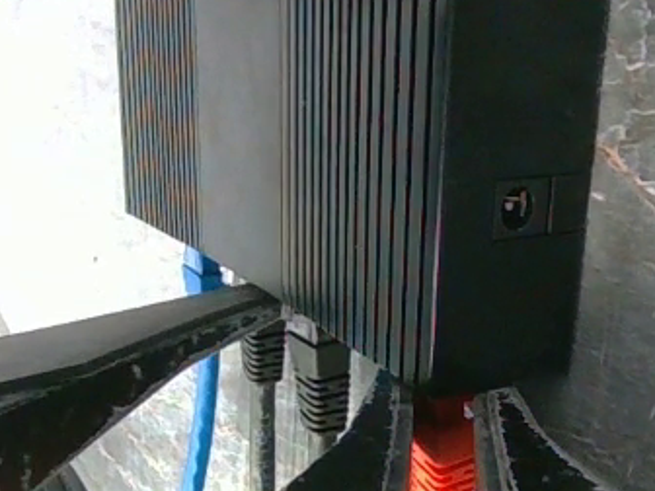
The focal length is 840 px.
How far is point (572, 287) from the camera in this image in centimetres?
12.7

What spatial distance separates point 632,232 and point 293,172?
2.42 inches

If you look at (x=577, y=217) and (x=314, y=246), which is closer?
(x=577, y=217)

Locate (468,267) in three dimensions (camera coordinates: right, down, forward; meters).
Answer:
(0.021, 0.003, 0.120)

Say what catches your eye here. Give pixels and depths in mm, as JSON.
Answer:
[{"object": "switch", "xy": [379, 125], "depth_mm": 128}]

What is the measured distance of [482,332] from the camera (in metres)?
0.123

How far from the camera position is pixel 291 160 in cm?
15.3

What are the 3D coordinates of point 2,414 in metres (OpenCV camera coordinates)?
(-0.048, 0.025, 0.133)

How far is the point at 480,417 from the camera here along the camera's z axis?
114 millimetres

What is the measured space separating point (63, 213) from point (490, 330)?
33.1 centimetres

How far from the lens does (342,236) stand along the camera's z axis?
0.140m

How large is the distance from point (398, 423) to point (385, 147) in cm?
4.2

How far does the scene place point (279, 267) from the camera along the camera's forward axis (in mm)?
162

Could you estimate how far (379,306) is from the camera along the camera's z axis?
5.25 inches

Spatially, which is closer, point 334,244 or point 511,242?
point 511,242

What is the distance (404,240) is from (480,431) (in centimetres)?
3.1

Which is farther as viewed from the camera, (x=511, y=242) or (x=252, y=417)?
(x=252, y=417)

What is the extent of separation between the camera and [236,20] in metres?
0.165
